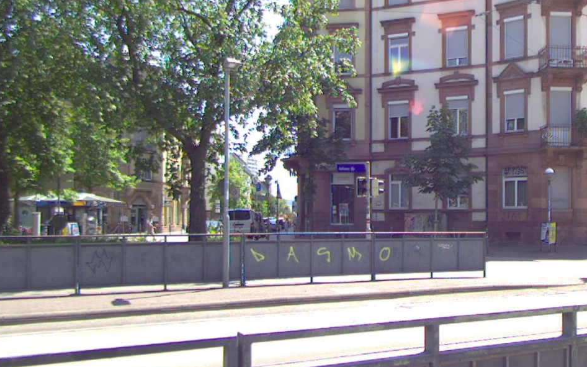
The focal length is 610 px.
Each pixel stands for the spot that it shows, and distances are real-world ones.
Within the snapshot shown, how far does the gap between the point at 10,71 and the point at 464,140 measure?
71.5 ft

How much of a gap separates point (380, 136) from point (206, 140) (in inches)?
560

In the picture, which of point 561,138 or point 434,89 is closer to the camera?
point 561,138

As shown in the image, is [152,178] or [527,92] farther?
[152,178]

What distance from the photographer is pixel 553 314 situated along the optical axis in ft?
28.1

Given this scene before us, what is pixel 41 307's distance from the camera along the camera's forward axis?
9.07m

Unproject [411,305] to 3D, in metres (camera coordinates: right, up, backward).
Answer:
(1.89, -1.88, -9.57)

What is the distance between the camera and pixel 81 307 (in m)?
9.13

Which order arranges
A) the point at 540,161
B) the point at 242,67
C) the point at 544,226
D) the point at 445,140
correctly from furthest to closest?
1. the point at 445,140
2. the point at 540,161
3. the point at 544,226
4. the point at 242,67

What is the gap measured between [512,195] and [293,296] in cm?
2256

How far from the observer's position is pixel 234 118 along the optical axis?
76.1 feet

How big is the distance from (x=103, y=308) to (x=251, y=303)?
214cm

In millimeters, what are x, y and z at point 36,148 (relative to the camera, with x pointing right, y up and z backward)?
(-7591, 985, -19770)

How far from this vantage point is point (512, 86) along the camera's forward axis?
29.9m

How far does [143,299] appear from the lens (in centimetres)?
964

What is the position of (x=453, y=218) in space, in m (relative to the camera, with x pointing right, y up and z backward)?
(8.52, -1.79, -31.54)

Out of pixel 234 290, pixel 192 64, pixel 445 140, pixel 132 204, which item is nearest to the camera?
pixel 234 290

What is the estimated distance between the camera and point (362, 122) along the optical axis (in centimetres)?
3426

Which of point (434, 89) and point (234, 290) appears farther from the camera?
point (434, 89)

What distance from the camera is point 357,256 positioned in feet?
42.3

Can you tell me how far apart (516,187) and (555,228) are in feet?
9.40

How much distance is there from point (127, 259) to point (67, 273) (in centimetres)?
95

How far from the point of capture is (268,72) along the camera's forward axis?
16.5 meters
